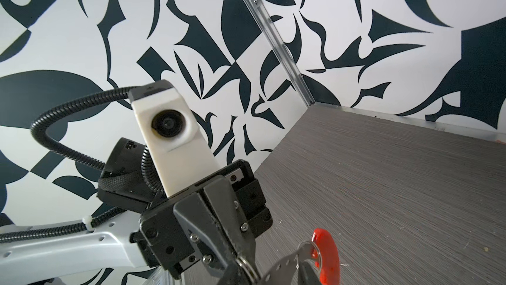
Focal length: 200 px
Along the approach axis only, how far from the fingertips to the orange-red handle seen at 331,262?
About 1.8 cm along the axis.

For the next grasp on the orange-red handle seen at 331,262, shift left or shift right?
Right!

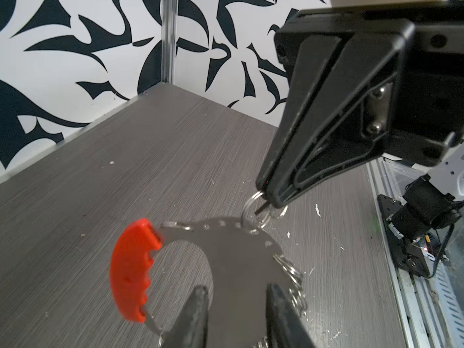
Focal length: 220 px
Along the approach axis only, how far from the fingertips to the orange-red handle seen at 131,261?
About 4.2 cm along the axis.

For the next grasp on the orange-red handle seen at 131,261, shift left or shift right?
Left!

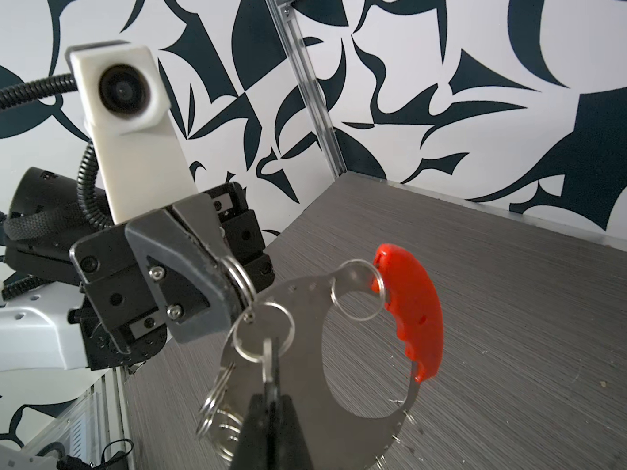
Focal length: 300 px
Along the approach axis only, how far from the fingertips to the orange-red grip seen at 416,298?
About 5.0 cm along the axis.

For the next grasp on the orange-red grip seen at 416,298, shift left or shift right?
Right!

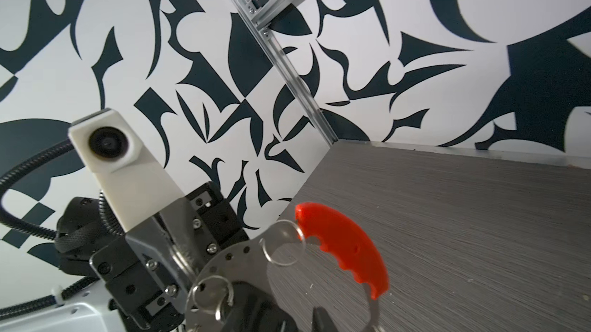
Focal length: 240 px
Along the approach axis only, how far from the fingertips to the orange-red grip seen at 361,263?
About 2.7 cm along the axis.

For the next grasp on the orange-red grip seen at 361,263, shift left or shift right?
Right!

